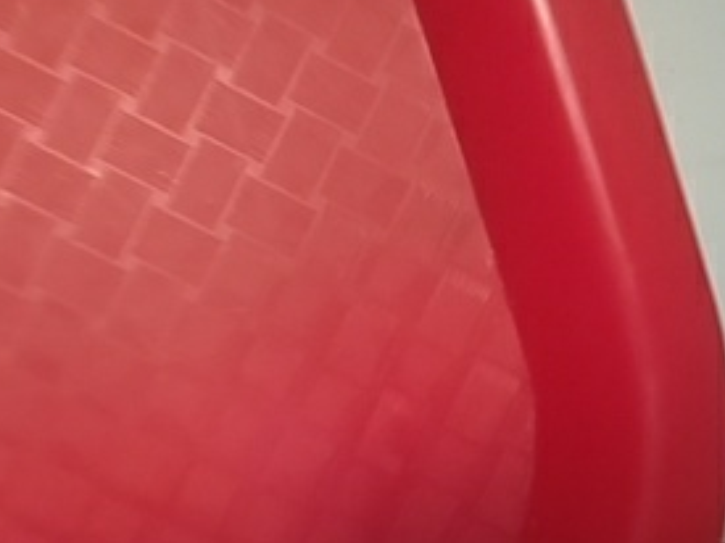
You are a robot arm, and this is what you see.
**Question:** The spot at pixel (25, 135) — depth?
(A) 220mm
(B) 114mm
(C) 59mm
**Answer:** (B)

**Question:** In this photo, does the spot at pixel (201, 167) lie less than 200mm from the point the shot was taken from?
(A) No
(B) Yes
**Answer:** (B)

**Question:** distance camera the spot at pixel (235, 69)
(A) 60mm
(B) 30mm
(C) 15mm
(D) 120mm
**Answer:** (D)

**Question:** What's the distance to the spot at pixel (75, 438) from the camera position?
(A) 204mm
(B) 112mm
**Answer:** (B)

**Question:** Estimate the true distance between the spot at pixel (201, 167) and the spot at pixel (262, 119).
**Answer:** 11mm

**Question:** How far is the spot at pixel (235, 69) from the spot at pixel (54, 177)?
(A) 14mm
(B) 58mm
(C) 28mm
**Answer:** (C)

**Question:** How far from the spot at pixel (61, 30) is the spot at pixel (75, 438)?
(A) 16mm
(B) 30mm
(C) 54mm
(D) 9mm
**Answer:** (C)

